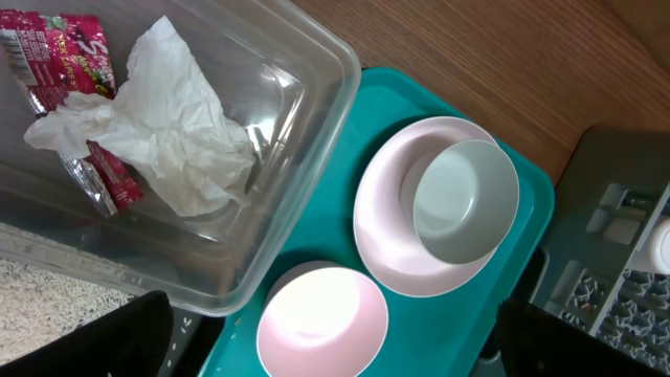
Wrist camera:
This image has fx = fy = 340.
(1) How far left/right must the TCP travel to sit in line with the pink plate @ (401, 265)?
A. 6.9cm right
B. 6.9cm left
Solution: A. 6.9cm right
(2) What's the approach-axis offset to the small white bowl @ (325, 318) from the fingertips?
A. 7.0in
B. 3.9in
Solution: A. 7.0in
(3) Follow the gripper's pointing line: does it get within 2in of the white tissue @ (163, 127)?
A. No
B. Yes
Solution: A. No
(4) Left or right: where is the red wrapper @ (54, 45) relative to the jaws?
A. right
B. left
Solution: B. left
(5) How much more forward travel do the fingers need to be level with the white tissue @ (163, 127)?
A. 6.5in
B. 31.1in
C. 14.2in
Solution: A. 6.5in
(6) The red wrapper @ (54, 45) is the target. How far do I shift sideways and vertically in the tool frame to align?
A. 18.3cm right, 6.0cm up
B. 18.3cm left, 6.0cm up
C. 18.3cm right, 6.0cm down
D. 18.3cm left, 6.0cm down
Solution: B. 18.3cm left, 6.0cm up
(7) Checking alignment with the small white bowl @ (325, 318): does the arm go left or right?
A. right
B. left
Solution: B. left
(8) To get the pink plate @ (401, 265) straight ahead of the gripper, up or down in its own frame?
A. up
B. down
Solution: B. down
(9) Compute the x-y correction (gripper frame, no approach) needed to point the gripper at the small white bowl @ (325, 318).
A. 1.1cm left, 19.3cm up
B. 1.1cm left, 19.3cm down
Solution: B. 1.1cm left, 19.3cm down
